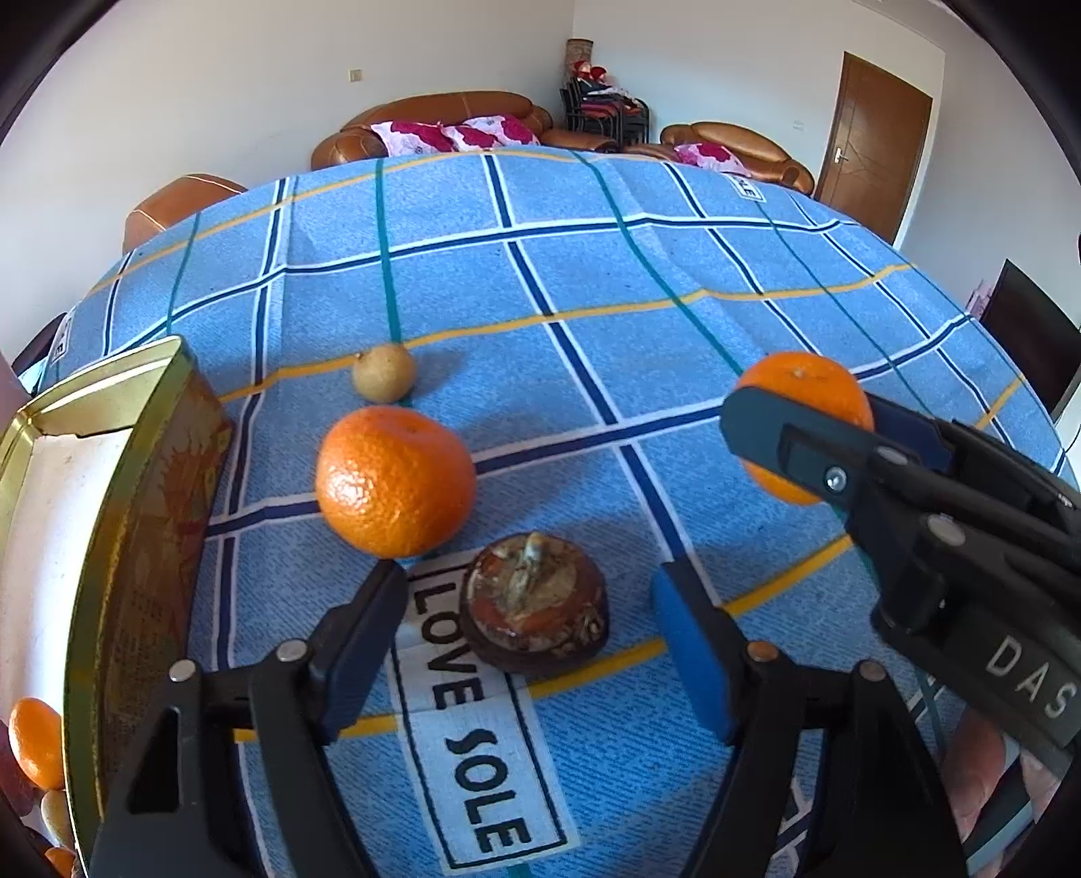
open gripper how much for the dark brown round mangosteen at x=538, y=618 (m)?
About 0.038 m

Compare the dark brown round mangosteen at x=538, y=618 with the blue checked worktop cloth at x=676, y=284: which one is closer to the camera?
The dark brown round mangosteen

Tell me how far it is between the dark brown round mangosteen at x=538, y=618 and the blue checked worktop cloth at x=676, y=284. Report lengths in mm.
About 213 mm

